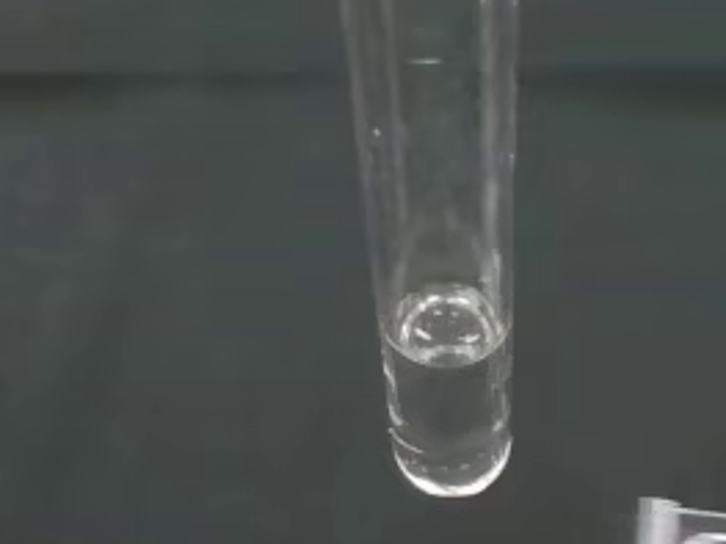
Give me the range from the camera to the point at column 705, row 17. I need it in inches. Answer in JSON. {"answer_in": 22.9}
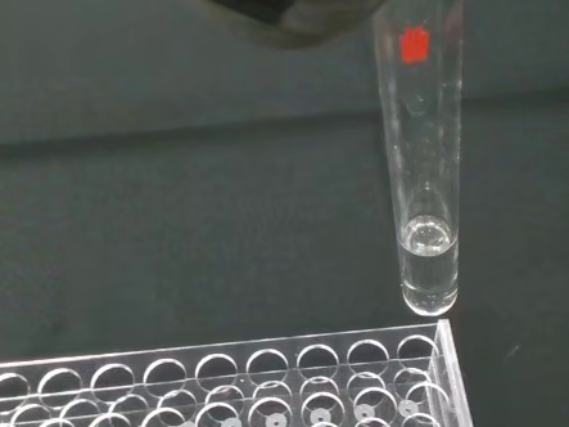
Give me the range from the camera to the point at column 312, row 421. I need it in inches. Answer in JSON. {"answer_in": 16.7}
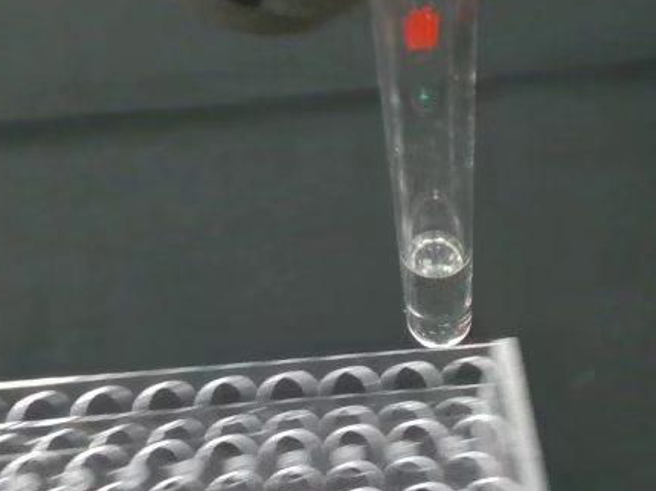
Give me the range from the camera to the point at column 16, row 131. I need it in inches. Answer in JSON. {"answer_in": 21.3}
